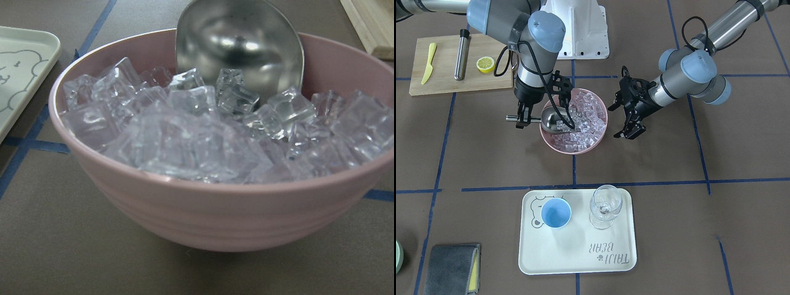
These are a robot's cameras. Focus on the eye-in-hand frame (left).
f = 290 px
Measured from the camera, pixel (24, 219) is 21.5 cm away.
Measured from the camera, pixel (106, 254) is 20.4 cm away.
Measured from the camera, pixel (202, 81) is 20.3 cm away.
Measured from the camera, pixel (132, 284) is 19.3 cm away.
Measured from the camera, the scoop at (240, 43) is 21.3 cm away.
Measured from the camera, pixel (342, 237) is 22.2 cm away.
